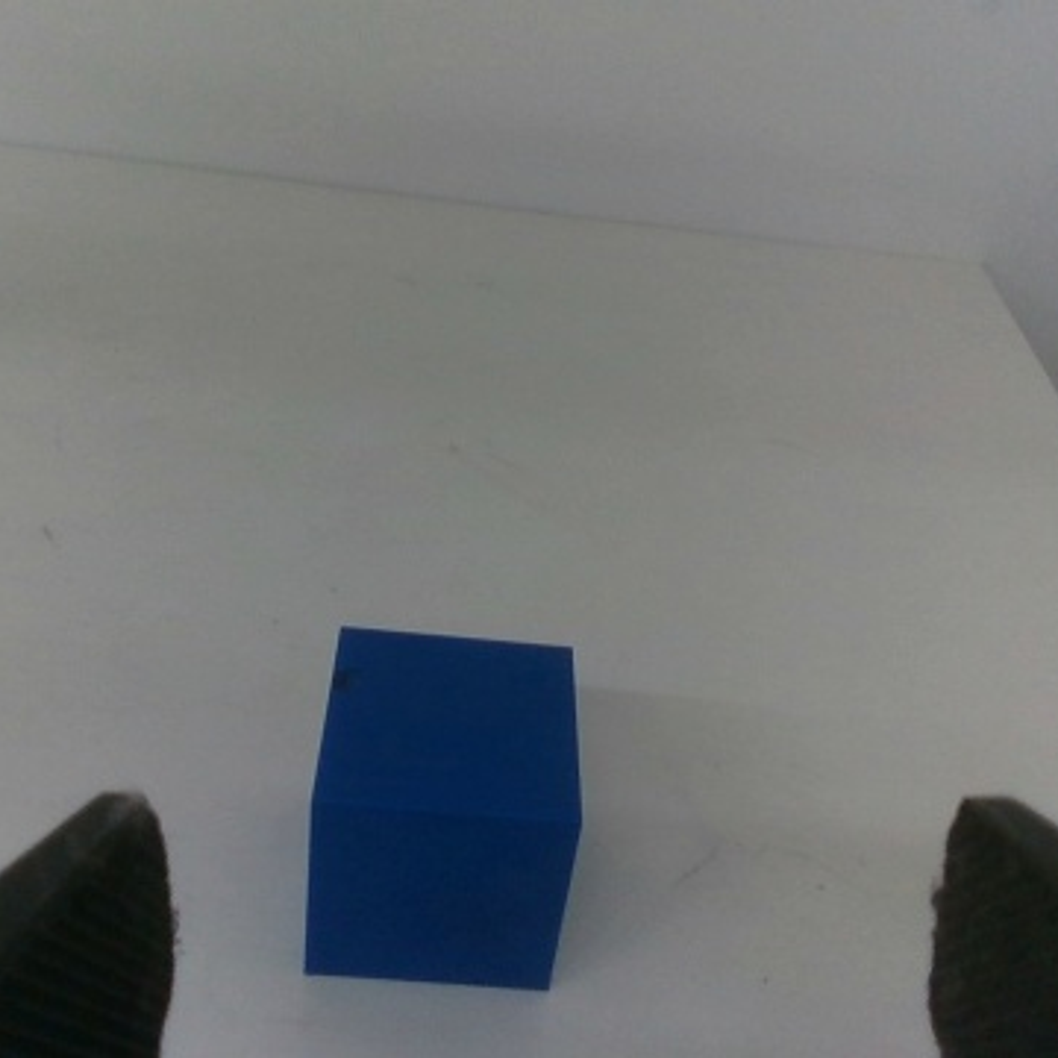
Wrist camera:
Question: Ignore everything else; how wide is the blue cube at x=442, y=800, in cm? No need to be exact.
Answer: 5 centimetres or so.

